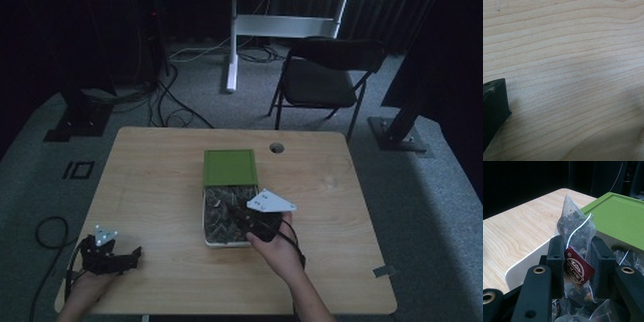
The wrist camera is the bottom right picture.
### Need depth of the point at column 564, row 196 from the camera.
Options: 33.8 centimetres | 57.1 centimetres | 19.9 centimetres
57.1 centimetres

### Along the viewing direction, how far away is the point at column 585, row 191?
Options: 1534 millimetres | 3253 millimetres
1534 millimetres

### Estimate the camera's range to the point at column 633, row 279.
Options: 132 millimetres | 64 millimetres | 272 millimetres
64 millimetres

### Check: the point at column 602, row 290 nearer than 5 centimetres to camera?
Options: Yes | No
No

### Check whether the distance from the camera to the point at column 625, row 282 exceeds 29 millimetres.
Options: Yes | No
Yes

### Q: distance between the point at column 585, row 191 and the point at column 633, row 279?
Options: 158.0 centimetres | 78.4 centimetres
158.0 centimetres

